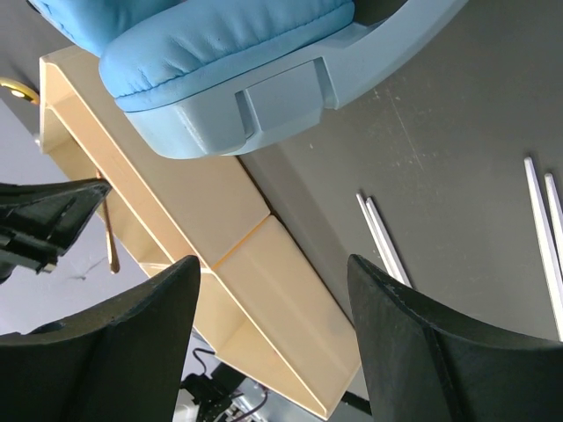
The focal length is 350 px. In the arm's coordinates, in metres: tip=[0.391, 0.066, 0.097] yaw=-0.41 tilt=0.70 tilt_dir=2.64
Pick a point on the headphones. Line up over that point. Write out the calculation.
Headphones: at (220, 70)
Spot straight below the gripper: (369, 168)
Gap right in the image ≈ -0.016 m
Gap up in the image ≈ 0.080 m
Image right, in the arm's axes = (cos(yaw), sin(yaw)) = (cos(-0.41), sin(-0.41)) = (0.917, -0.399)
Image up, in the arm's axes = (-sin(yaw), cos(yaw)) = (0.399, 0.917)
Move = gap right · image right + gap up · image up = -0.016 · (0.917, -0.399) + 0.080 · (0.399, 0.917) = (0.017, 0.080) m
New position = tip + move = (0.391, 0.066) + (0.017, 0.080) = (0.408, 0.146) m
Distance to move = √(0.017² + 0.080²) = 0.082 m
Lined up before moving (within 0.02 m)? 0.082 ≥ 0.02, so no
